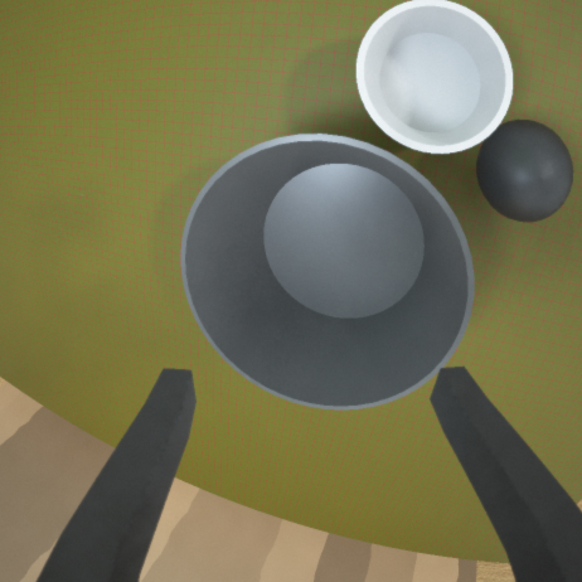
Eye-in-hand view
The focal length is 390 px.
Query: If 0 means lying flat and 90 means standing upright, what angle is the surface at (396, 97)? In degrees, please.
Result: 0°.
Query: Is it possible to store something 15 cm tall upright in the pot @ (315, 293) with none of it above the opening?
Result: No.
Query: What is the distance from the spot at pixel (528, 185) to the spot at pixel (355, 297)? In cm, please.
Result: 14 cm.
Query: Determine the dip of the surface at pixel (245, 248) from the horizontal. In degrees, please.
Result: 73°.
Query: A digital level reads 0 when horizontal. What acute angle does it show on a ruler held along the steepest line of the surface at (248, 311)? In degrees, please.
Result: 74°.
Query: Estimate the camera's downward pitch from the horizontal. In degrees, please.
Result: 58°.
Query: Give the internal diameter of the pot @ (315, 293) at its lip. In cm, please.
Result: 15 cm.
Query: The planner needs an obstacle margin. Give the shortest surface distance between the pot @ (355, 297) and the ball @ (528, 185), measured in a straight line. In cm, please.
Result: 3 cm.
